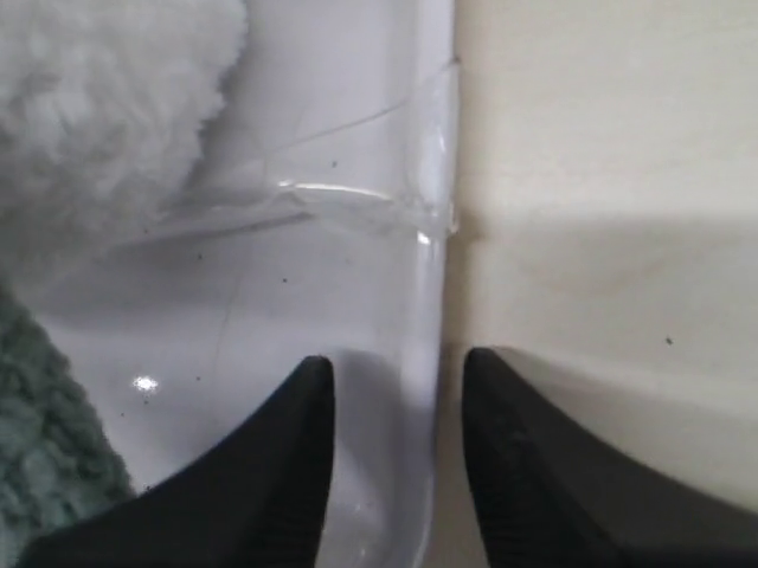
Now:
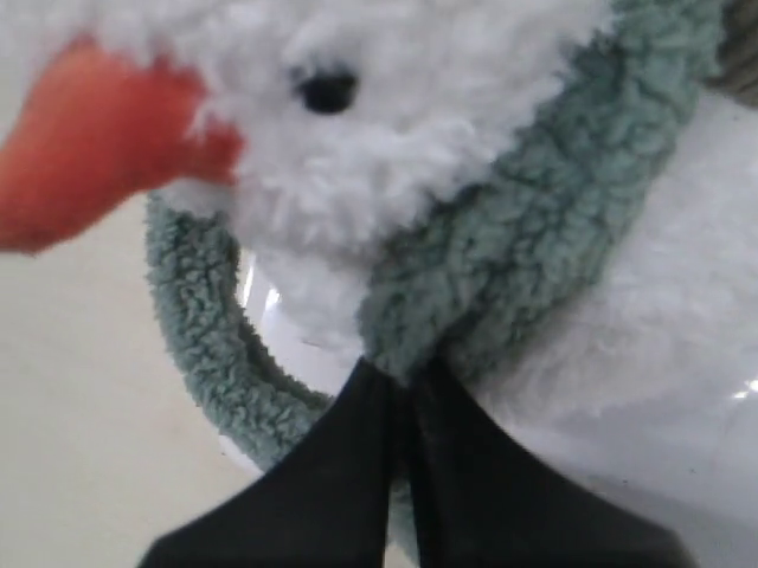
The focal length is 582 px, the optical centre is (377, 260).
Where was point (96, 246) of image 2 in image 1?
out of view
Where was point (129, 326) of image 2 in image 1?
out of view
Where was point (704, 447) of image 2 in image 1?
[191, 347]
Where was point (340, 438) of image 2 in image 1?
on the gripper
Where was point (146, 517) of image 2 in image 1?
out of view
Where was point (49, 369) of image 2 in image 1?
out of view
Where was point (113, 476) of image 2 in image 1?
out of view
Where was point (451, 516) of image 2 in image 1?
on the gripper
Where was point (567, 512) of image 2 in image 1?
on the gripper
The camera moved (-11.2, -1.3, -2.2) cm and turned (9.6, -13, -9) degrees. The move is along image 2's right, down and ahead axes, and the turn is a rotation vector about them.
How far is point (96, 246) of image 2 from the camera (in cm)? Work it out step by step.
In image 1: out of view, so can't triangulate
Estimated depth ≈ 37.9 cm
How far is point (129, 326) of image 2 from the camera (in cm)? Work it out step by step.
In image 1: out of view, so can't triangulate
Estimated depth ≈ 34.0 cm
